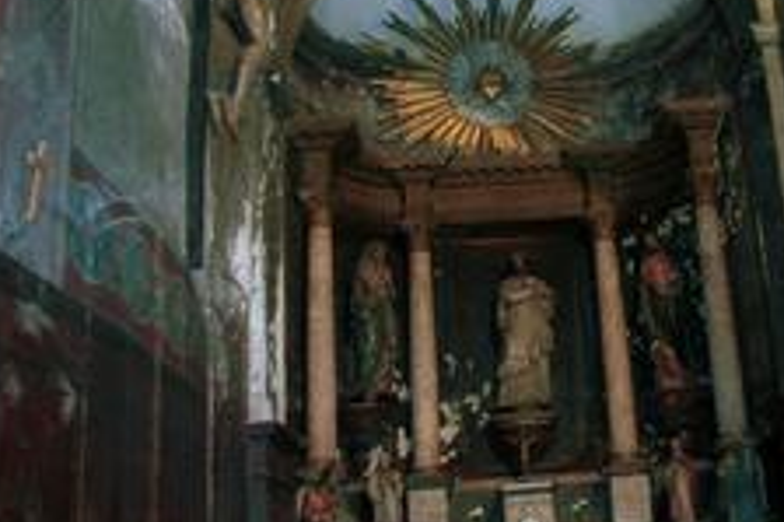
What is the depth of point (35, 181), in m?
4.711
